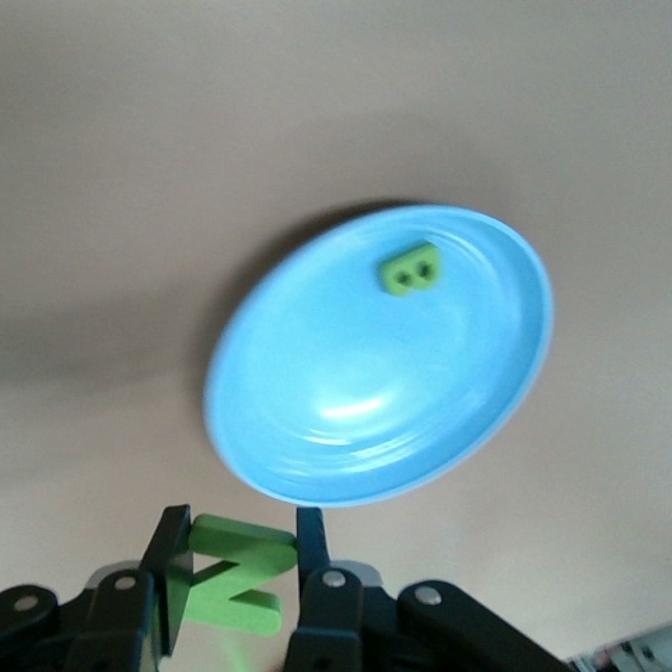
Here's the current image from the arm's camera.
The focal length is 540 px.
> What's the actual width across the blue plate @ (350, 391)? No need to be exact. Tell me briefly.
The real width of the blue plate @ (350, 391) is roughly 8 inches.
